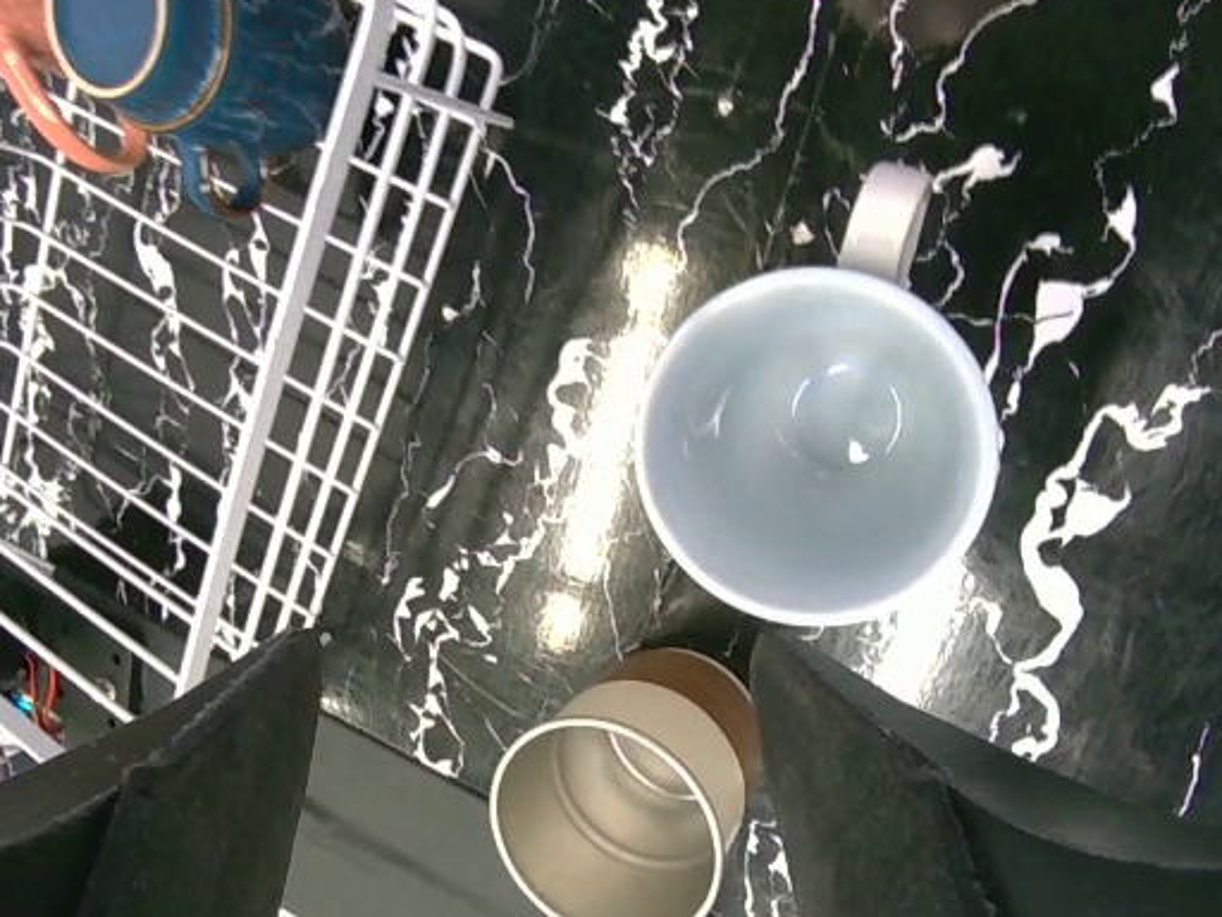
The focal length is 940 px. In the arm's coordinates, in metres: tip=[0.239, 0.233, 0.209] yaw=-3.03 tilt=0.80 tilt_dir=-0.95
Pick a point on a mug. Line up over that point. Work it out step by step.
Mug: at (817, 435)
Where the gripper would land: (732, 522)
Offset right in the image: about 0.010 m
Offset up in the image: about 0.019 m
Image right, in the arm's axes = (cos(yaw), sin(yaw)) = (cos(-3.03), sin(-3.03)) = (-0.994, -0.111)
Image up, in the arm's axes = (-sin(yaw), cos(yaw)) = (0.111, -0.994)
Move = offset right * image right + offset up * image up = 0.010 * (-0.994, -0.111) + 0.019 * (0.111, -0.994) = (-0.008, -0.020) m
Goal = tip + move = (0.239, 0.233) + (-0.008, -0.020) = (0.231, 0.213) m
Distance to move = sqrt((-0.008)^2 + (-0.020)^2) = 0.022 m
Lined up before moving (within 0.02 m)? 0.022 >= 0.02, so no
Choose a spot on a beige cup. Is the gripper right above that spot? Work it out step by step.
Beige cup: at (621, 794)
Where the gripper would land: (732, 522)
Offset right in the image: about -0.058 m
Offset up in the image: about -0.121 m
Image right, in the arm's axes = (cos(yaw), sin(yaw)) = (cos(-3.03), sin(-3.03)) = (-0.994, -0.111)
Image up, in the arm's axes = (-sin(yaw), cos(yaw)) = (0.111, -0.994)
Move = offset right * image right + offset up * image up = -0.058 * (-0.994, -0.111) + (-0.121) * (0.111, -0.994) = (0.044, 0.127) m
Goal = tip + move = (0.239, 0.233) + (0.044, 0.127) = (0.283, 0.360) m
Distance to move = sqrt(0.044^2 + 0.127^2) = 0.134 m
Lined up (within 0.02 m)? 0.134 >= 0.02, so no
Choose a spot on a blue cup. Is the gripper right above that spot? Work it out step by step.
Blue cup: at (213, 46)
Where the gripper would land: (732, 522)
Offset right in the image: about -0.157 m
Offset up in the image: about 0.137 m
Image right, in the arm's axes = (cos(yaw), sin(yaw)) = (cos(-3.03), sin(-3.03)) = (-0.994, -0.111)
Image up, in the arm's axes = (-sin(yaw), cos(yaw)) = (0.111, -0.994)
Move = offset right * image right + offset up * image up = -0.157 * (-0.994, -0.111) + 0.137 * (0.111, -0.994) = (0.171, -0.119) m
Goal = tip + move = (0.239, 0.233) + (0.171, -0.119) = (0.410, 0.114) m
Distance to move = sqrt(0.171^2 + (-0.119)^2) = 0.208 m
Lined up (within 0.02 m)? 0.208 >= 0.02, so no
